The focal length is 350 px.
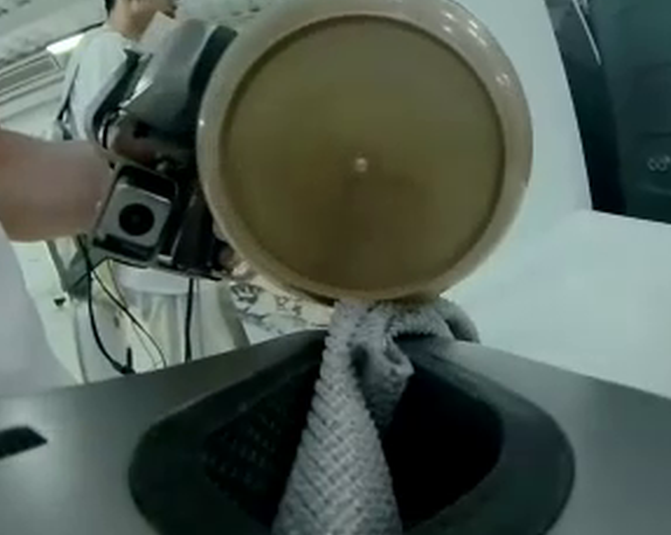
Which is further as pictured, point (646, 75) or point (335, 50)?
point (646, 75)

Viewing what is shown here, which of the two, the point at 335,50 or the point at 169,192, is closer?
the point at 335,50

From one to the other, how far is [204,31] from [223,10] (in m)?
4.09

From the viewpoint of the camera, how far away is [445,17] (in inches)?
2.33

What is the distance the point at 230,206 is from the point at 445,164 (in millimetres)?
51

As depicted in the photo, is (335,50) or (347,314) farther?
(347,314)

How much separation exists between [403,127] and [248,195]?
0.04 m

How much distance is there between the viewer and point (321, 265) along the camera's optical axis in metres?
0.09

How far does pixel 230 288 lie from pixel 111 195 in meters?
0.70

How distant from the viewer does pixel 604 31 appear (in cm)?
50.9

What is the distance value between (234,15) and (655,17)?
3908 mm

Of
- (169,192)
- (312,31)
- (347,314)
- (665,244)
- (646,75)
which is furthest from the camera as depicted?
(646,75)

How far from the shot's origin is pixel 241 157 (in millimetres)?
76

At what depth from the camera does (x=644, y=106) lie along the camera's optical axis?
508 mm

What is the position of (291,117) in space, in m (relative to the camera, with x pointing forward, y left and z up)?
(0.072, 0.010, 0.032)

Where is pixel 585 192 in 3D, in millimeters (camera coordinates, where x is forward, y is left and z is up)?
(597, -495, 122)

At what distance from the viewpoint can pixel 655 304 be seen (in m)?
0.36

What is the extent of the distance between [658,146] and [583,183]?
0.604 feet

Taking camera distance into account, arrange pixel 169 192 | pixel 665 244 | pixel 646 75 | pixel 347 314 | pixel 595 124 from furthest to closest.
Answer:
1. pixel 595 124
2. pixel 646 75
3. pixel 665 244
4. pixel 169 192
5. pixel 347 314

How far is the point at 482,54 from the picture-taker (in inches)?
2.43

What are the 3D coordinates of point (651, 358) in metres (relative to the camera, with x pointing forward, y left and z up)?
(0.320, -0.339, -0.125)

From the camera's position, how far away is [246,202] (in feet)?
0.27

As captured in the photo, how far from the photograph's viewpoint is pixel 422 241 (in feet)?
0.27
